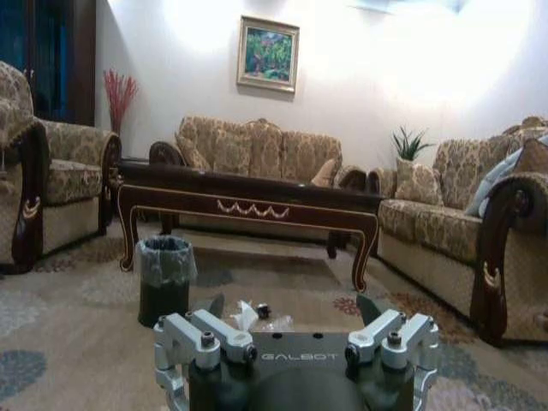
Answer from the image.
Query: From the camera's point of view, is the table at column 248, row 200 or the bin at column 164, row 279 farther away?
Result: the table
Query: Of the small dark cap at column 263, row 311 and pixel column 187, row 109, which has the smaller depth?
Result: the small dark cap at column 263, row 311
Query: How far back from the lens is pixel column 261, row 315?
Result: roughly 134.7cm
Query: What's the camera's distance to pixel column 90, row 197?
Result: roughly 200.3cm
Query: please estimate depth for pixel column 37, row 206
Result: roughly 152.3cm
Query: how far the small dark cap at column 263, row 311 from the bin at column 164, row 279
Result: roughly 47.1cm
